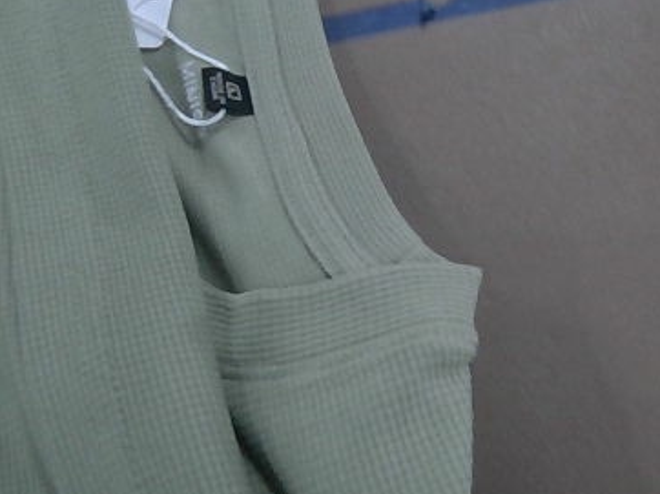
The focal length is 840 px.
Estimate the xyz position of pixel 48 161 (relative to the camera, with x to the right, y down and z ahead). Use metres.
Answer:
(-0.077, -0.024, 0.237)

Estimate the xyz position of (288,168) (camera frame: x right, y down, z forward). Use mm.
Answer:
(-11, -22, 234)

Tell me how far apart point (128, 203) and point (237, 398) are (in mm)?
63

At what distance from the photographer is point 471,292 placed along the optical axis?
193 millimetres

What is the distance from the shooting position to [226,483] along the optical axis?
0.597 ft

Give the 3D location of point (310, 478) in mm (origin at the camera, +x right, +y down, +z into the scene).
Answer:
(-4, 49, 179)

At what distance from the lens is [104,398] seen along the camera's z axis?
0.200 metres

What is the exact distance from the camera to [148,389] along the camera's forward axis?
197 mm

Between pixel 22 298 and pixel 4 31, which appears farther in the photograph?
pixel 4 31

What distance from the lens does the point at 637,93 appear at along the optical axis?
0.782ft

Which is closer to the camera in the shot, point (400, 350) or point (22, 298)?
point (400, 350)

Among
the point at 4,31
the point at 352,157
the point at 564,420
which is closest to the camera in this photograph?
the point at 564,420

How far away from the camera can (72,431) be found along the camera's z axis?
0.655ft

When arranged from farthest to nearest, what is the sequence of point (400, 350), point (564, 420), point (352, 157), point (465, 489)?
point (352, 157) > point (564, 420) > point (400, 350) > point (465, 489)

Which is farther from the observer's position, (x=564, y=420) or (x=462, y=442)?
(x=564, y=420)

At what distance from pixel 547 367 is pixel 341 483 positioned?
0.069 meters

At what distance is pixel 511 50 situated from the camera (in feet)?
0.809

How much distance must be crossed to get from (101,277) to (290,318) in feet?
0.165

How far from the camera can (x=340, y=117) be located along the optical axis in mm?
240

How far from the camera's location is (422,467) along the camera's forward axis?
17.0 centimetres

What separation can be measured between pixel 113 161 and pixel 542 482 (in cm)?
14.0

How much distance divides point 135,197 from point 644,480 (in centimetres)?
14.8

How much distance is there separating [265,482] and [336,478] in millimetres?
21
